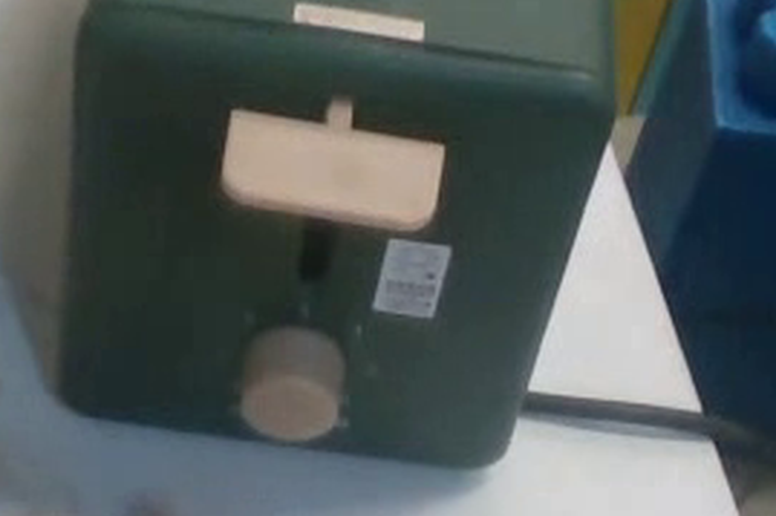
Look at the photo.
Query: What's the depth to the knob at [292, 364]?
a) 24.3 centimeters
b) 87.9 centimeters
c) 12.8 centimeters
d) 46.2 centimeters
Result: d
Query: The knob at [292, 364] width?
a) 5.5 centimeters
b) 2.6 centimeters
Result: b
